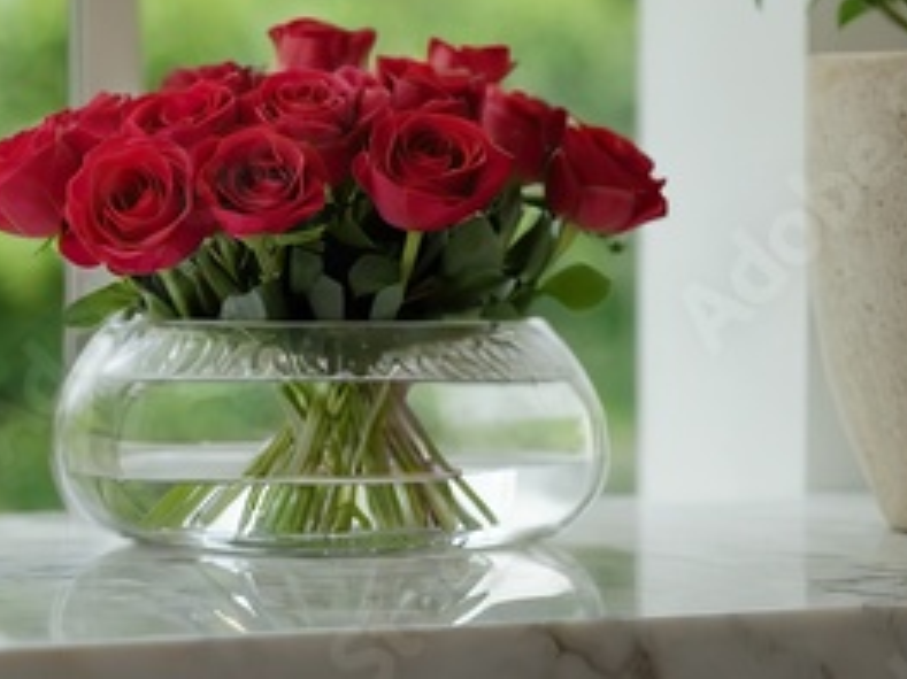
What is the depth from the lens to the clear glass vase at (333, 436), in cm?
159.1
